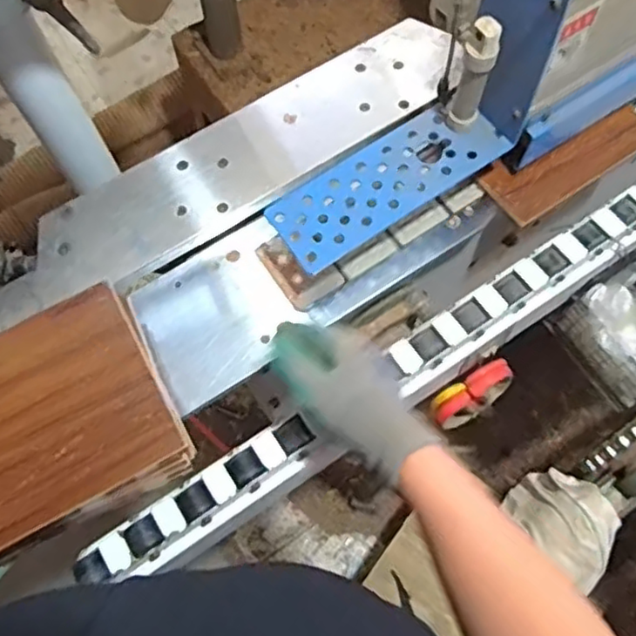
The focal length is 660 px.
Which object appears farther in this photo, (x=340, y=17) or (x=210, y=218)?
(x=340, y=17)

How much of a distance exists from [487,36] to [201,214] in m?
0.302

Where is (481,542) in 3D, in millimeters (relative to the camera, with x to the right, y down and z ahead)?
(103, 142, 420)

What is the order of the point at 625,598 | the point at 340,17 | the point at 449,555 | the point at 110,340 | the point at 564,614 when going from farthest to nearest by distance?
the point at 625,598 → the point at 340,17 → the point at 110,340 → the point at 449,555 → the point at 564,614

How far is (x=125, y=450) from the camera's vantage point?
1.606 feet

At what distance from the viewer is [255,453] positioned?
571 millimetres

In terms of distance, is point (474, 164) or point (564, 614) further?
point (474, 164)

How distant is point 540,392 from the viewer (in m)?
1.507

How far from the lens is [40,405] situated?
506 mm

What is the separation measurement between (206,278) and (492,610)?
76.0 centimetres

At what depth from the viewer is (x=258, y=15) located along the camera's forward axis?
3.997 feet

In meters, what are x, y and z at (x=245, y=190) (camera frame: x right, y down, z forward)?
(-0.072, -0.127, 0.647)

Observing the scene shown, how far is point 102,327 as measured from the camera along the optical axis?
0.527 m

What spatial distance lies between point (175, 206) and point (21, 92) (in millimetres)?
181

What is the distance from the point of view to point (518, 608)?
396 millimetres

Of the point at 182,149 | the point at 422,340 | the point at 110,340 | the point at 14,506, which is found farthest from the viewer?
the point at 182,149

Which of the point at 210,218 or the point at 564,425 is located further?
the point at 564,425

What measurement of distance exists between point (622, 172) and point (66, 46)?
6.294 ft

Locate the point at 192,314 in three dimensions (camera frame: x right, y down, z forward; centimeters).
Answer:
(-18.3, -0.5, 95.1)

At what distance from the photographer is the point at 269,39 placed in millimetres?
1212

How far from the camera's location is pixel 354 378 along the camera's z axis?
0.485m

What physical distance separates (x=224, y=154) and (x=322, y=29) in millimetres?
671

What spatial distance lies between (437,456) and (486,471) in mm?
1127
